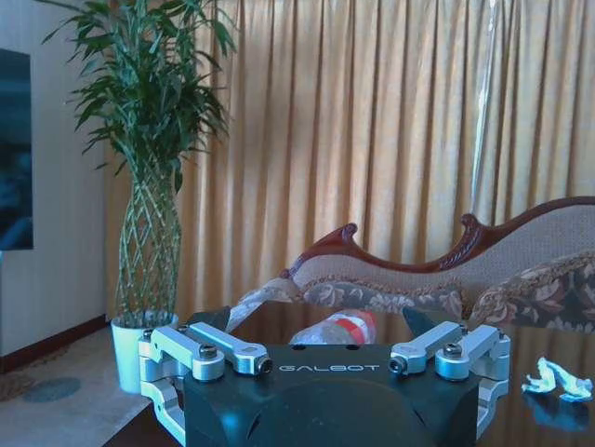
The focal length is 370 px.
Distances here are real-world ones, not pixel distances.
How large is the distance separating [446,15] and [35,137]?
2.488 meters

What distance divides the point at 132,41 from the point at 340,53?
3.950 ft

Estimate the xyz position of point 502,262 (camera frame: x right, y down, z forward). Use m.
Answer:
(0.922, 0.152, 1.644)

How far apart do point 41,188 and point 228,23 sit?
5.034ft

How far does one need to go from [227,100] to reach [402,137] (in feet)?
3.800

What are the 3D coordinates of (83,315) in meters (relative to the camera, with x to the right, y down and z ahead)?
(-1.473, 0.591, 2.472)

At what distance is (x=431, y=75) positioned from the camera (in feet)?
7.171

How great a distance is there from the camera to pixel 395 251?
7.534 ft

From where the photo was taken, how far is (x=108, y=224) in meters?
2.607

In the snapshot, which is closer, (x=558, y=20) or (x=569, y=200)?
(x=569, y=200)

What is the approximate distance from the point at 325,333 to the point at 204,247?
7.149 feet

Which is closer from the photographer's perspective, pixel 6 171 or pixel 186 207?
pixel 6 171

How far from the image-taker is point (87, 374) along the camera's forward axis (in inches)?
77.23

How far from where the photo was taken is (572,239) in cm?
156.7

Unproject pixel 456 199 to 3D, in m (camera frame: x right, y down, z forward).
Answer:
(0.942, -0.173, 2.183)

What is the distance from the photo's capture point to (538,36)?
2.086m

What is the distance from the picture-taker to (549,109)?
2107 millimetres

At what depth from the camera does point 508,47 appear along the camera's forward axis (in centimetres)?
211.0

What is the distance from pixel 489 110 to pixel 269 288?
1656 millimetres

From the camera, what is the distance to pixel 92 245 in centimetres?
252.1

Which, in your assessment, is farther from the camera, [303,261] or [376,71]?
[376,71]
